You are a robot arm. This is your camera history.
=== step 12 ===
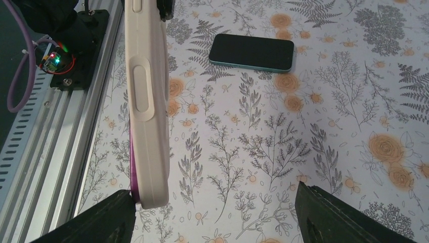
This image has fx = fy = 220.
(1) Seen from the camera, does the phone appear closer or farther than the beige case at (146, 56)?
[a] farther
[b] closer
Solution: a
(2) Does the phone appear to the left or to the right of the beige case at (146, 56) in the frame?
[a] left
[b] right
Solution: b
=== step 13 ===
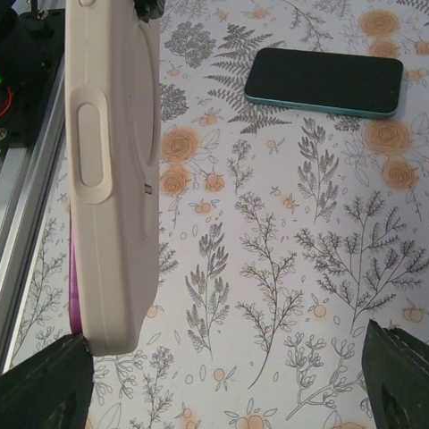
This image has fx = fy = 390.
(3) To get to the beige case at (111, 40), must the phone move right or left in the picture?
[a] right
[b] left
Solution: b
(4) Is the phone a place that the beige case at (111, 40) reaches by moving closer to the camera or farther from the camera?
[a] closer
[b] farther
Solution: b
